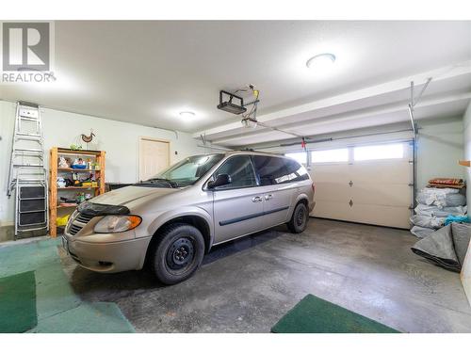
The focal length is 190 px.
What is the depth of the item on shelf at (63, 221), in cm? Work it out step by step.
Edge pixels: (56, 220), (68, 220)
Real span ≈ 24.8 cm
Span in the image = 68 - 56 = 12 px
Distance = focal length × real span / span in the image = 190 × 24.8 / 12 = 392.7 cm
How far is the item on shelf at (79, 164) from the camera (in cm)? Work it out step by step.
Edge pixels: (70, 166), (87, 166)
Real span ≈ 35.3 cm
Span in the image = 87 - 70 = 17 px
Distance = focal length × real span / span in the image = 190 × 35.3 / 17 = 394.5 cm
